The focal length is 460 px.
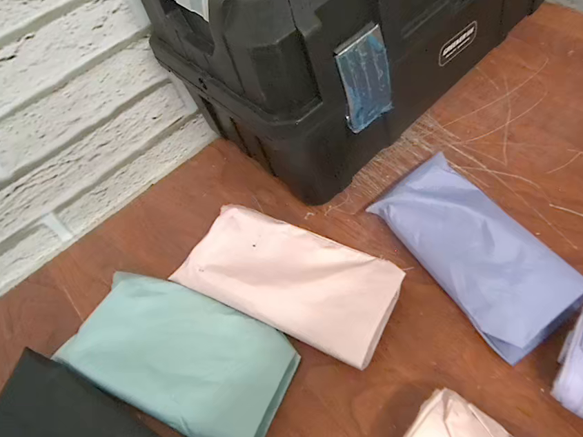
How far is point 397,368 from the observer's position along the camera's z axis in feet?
1.081

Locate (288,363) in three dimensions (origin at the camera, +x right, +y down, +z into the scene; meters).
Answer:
(0.001, 0.096, 0.342)

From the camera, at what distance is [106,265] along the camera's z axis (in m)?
0.470

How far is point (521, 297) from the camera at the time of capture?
0.305 meters

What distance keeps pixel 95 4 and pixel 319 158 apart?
23.9 centimetres

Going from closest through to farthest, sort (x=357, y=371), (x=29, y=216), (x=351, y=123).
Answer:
(x=357, y=371), (x=351, y=123), (x=29, y=216)

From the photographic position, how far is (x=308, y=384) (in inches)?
13.55

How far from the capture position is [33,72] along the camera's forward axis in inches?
17.38

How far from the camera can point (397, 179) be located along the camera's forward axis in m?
0.425

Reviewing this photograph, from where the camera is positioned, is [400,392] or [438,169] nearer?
[400,392]

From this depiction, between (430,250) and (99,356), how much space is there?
0.853 feet

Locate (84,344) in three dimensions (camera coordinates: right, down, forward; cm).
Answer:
(-15.1, 8.8, 39.7)

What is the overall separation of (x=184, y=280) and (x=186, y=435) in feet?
0.370

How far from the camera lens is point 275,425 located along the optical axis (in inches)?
13.15

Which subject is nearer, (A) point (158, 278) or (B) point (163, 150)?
(A) point (158, 278)

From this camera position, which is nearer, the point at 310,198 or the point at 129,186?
the point at 310,198

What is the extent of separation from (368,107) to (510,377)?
21.7 centimetres

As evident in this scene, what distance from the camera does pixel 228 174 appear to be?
0.491 meters

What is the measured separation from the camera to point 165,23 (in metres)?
0.406

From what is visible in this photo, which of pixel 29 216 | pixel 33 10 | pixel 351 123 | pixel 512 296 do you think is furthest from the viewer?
pixel 29 216

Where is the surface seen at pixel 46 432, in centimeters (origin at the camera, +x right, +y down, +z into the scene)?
(-15.8, 13.3, 35.7)

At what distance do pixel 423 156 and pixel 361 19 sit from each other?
14.7cm

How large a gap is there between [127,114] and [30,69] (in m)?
0.086
